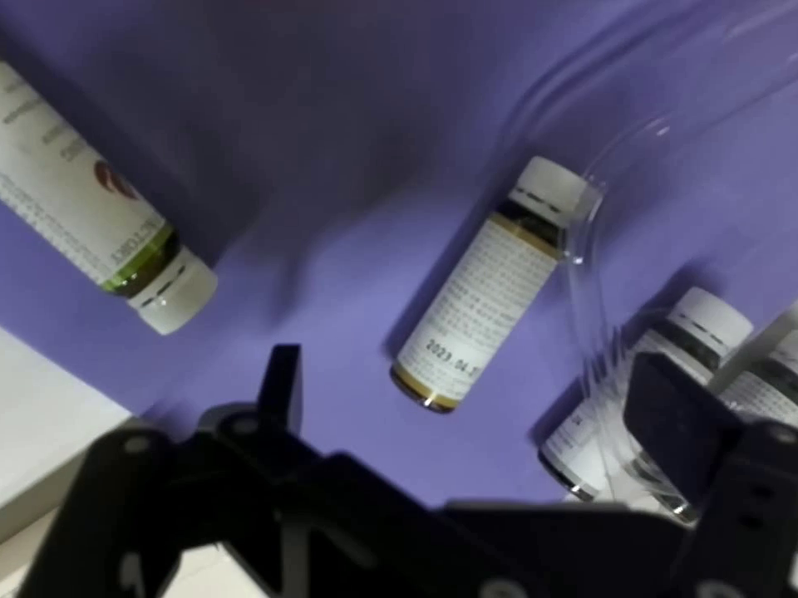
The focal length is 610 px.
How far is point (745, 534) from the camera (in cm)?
8.2
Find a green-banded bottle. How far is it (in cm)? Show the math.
Location: (42, 174)
Edges: (30, 225), (96, 150)
Apparent span = sqrt((96 - 30)**2 + (225 - 150)**2) = 100 px
Physical span ~ 2.4 cm
Distance from the camera = focal length * physical span / apparent span = 610 * 2.4 / 100 = 14.6 cm
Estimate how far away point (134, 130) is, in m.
0.162
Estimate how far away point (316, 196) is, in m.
0.177
